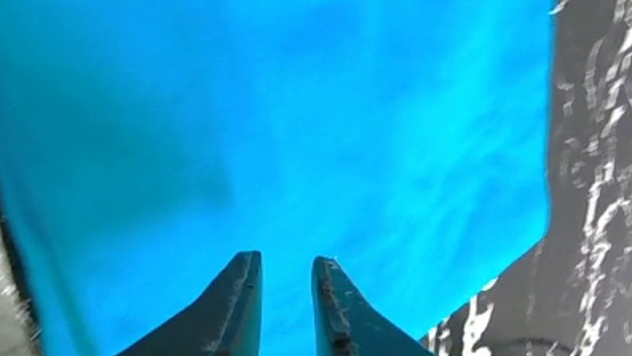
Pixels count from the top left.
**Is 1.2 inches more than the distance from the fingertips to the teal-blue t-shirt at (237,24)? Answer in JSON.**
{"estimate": false}

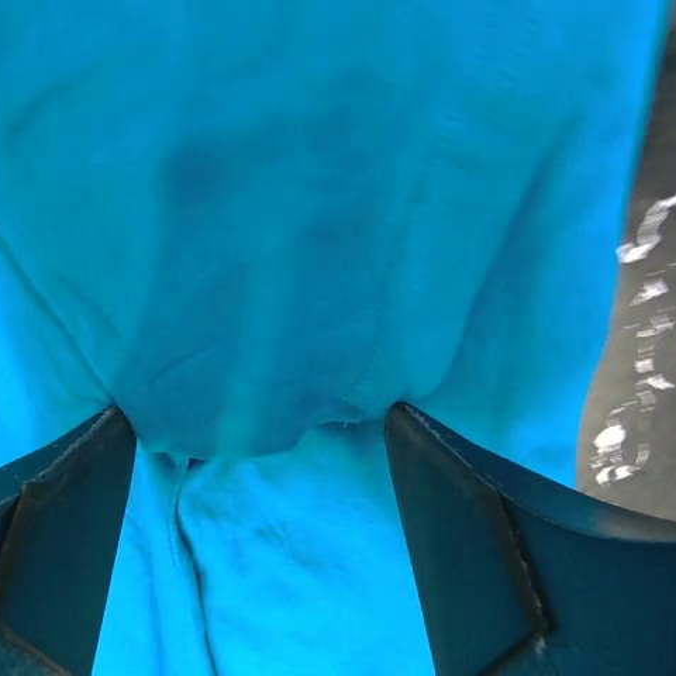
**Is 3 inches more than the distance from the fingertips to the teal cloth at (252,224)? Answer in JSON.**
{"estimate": true}

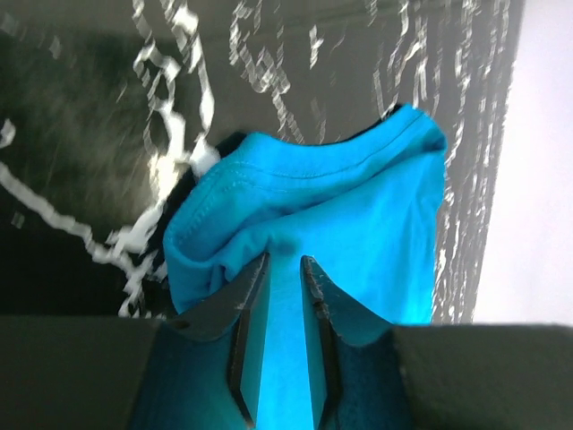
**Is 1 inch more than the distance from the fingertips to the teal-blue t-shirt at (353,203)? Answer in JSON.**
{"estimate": false}

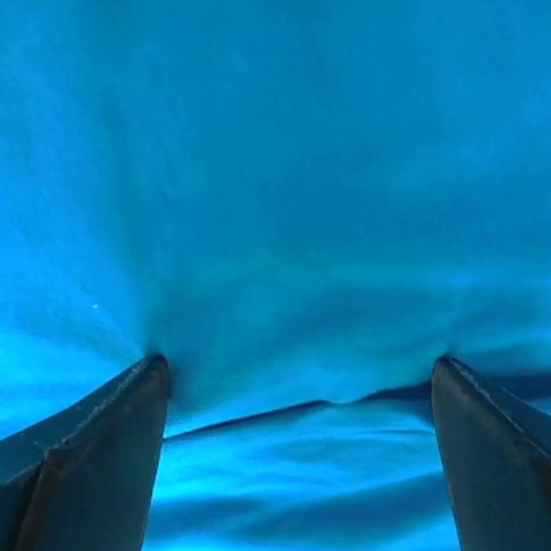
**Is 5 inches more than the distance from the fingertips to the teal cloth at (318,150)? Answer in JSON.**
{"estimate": true}

